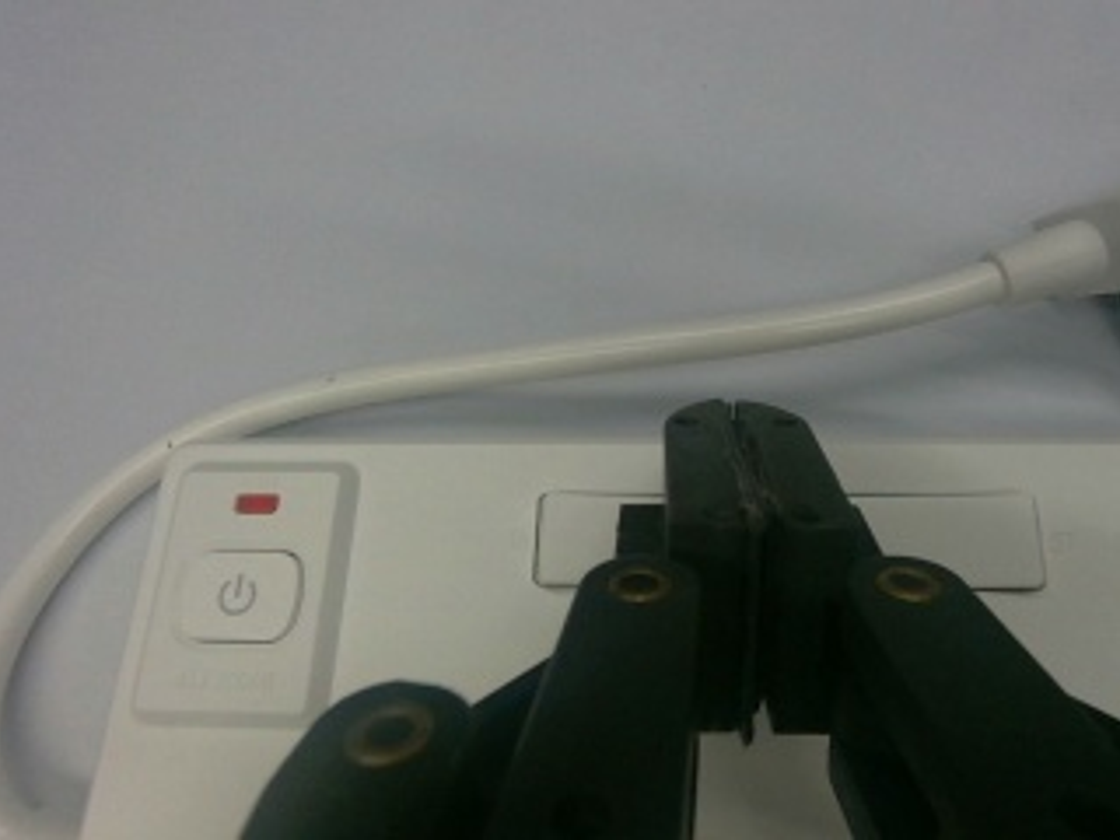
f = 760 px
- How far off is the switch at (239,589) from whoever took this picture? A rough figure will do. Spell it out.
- eleven centimetres
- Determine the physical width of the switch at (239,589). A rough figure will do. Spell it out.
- two centimetres
